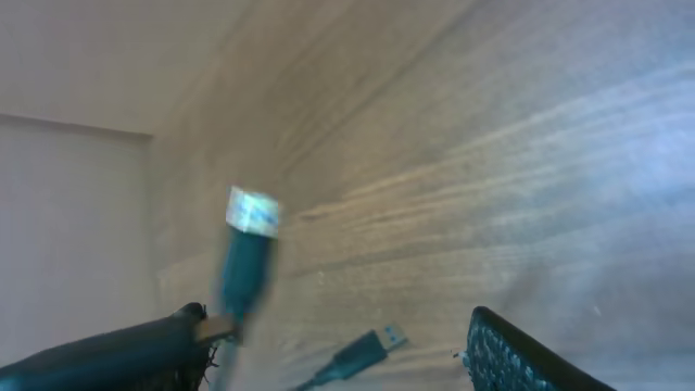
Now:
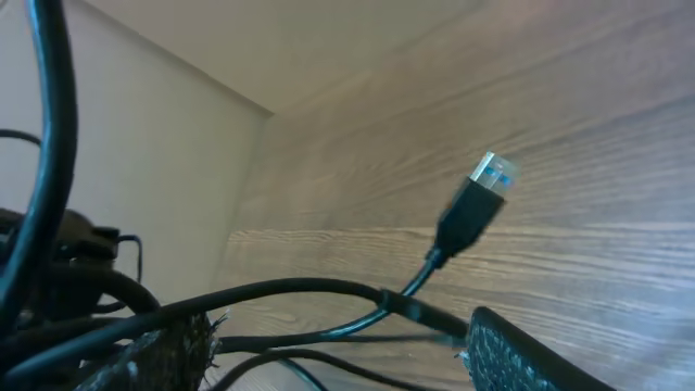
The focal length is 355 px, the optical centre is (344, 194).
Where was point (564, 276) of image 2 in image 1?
[443, 212]
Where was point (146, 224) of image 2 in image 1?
[54, 306]
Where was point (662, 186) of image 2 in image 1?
[495, 91]
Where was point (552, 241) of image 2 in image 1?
[423, 181]
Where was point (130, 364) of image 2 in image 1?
on the gripper
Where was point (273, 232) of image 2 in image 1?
[193, 260]
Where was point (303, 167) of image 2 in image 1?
[196, 182]
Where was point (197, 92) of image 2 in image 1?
[50, 144]
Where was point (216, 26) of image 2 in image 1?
[23, 65]
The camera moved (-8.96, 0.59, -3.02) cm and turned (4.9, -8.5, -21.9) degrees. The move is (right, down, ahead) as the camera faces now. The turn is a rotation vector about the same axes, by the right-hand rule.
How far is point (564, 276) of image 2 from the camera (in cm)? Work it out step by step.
Match in image 1: (443, 212)
Lens distortion: small
Without the rotation = (443, 212) rotated by (-4.9, 8.5, 21.9) degrees = (482, 292)
Parallax in x = 482 - 564 = -82 px
Pixels from centre = 482 - 344 = 138 px
Depth = (focal length · move right - pixels from centre · move ahead) / parallax = (355 · (-8.96) - 138 · (-3.02)) / (-82) = (-3180.8 - (-416.76)) / (-82) = -2764.04 / (-82) = 33.7 cm
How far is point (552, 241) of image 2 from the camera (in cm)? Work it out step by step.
Match in image 1: (423, 181)
Lens distortion: small
Without the rotation = (423, 181) rotated by (-4.9, 8.5, 21.9) degrees = (473, 253)
Parallax in x = 473 - 552 = -79 px
Pixels from centre = 473 - 344 = 129 px
Depth = (focal length · move right - pixels from centre · move ahead) / parallax = (355 · (-8.96) - 129 · (-3.02)) / (-79) = (-3180.8 - (-389.58)) / (-79) = -2791.22 / (-79) = 35.3 cm
